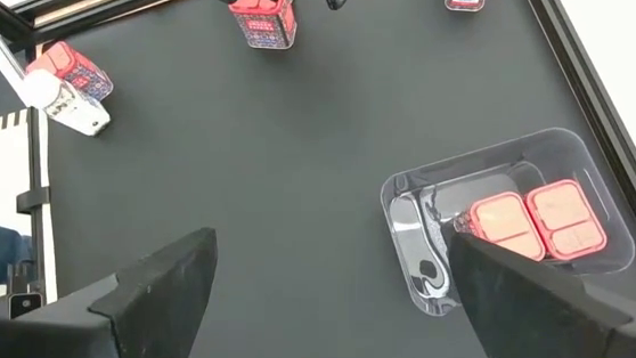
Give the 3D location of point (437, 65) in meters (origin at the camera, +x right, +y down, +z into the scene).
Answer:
(0.151, -0.144, 0.477)

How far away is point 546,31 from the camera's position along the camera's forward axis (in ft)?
1.52

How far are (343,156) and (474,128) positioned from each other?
0.526 feet

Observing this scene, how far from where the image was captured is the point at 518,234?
0.34 metres

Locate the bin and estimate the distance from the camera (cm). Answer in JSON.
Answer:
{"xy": [429, 247], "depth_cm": 42.7}

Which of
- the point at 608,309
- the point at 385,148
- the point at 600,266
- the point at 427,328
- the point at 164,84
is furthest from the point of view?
the point at 164,84

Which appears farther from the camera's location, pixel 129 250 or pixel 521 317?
pixel 129 250

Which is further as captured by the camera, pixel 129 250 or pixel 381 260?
pixel 129 250

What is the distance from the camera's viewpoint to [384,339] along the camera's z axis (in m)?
0.41

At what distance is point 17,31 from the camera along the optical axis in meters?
0.56

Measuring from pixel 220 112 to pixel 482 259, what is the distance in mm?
464

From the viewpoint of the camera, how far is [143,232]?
1.582 ft

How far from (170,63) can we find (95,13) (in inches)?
6.38

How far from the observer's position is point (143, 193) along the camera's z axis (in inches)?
19.52

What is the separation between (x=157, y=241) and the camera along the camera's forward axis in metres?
0.48

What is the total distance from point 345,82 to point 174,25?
0.932 feet

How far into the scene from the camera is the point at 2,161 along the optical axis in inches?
22.12

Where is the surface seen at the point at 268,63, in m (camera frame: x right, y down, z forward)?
(-0.069, -0.161, 0.514)
